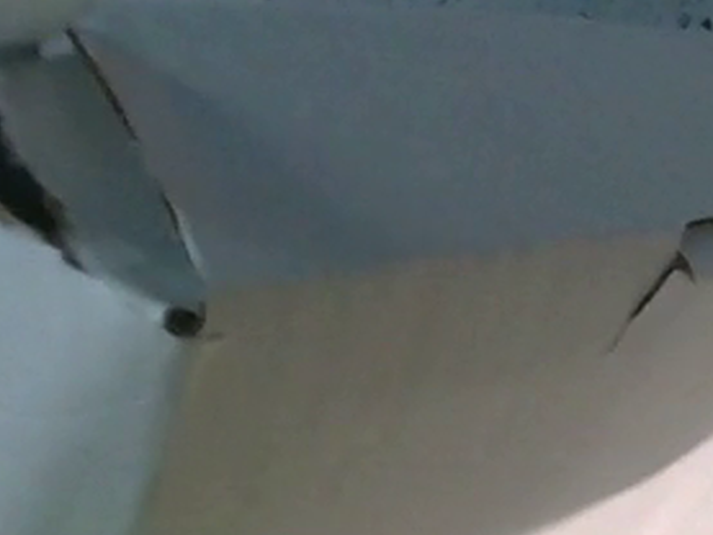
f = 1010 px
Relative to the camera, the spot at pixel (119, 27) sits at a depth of 3.0 inches.
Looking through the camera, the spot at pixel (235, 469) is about 2.8 inches away.
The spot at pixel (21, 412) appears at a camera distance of 2.8 inches.
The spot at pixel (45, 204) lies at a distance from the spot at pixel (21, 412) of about 0.6 inches.
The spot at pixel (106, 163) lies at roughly 2.7 inches from the camera.
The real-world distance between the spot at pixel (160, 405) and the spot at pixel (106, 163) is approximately 0.6 inches.
